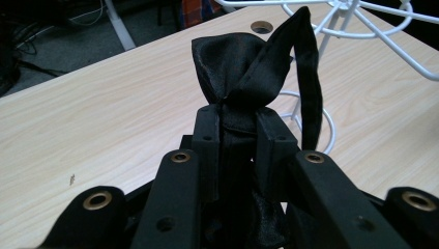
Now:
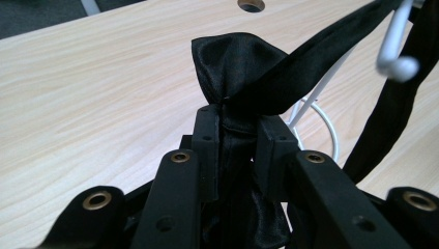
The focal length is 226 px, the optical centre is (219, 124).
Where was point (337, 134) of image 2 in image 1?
[334, 123]
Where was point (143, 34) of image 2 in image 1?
[179, 57]
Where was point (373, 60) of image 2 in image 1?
[365, 65]
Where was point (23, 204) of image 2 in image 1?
[107, 175]
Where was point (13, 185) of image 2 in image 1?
[100, 163]
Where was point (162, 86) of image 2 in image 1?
[195, 93]
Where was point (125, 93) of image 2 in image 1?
[169, 100]
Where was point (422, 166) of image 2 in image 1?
[408, 145]
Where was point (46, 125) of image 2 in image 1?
[116, 123]
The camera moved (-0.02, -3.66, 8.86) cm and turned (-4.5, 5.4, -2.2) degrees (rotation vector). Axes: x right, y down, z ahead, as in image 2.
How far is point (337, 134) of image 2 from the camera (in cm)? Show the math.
Same point in image 1: (334, 123)
Lens distortion: small
Without the rotation = (334, 123) rotated by (4.5, -5.4, 2.2) degrees = (309, 109)
Parallax in x = 309 - 337 = -28 px
Pixels from centre = 309 - 219 = 90 px
Depth = (focal length * move right - pixels from centre * move ahead) / parallax = (226 * (-0.02) - 90 * 8.86) / (-28) = (-4.52 - 797.4) / (-28) = -801.92 / (-28) = 28.6 cm
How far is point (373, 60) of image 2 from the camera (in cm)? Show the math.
Same point in image 1: (365, 65)
Lens distortion: small
Without the rotation = (365, 65) rotated by (4.5, -5.4, 2.2) degrees = (342, 55)
Parallax in x = 342 - 373 = -31 px
Pixels from centre = 342 - 219 = 123 px
Depth = (focal length * move right - pixels from centre * move ahead) / parallax = (226 * (-0.02) - 123 * 8.86) / (-31) = (-4.52 - 1089.78) / (-31) = -1094.3 / (-31) = 35.3 cm
